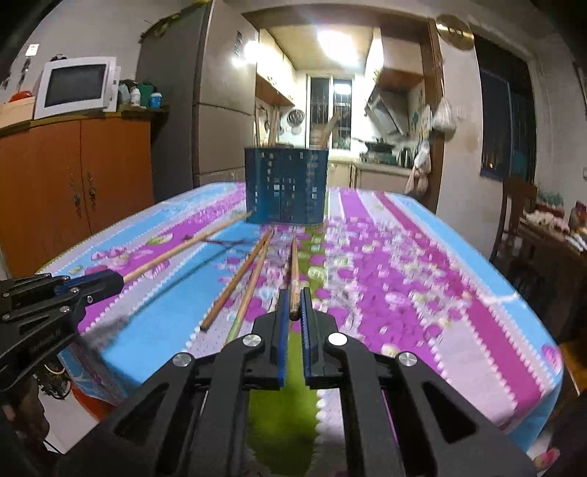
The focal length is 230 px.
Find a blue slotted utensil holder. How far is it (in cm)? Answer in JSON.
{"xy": [286, 181], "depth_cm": 37.3}
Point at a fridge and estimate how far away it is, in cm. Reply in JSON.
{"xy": [215, 110], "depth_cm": 94.7}
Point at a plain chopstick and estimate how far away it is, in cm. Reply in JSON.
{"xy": [221, 302], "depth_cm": 20.4}
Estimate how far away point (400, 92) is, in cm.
183.5
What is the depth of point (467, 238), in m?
1.398
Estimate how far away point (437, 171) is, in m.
1.301
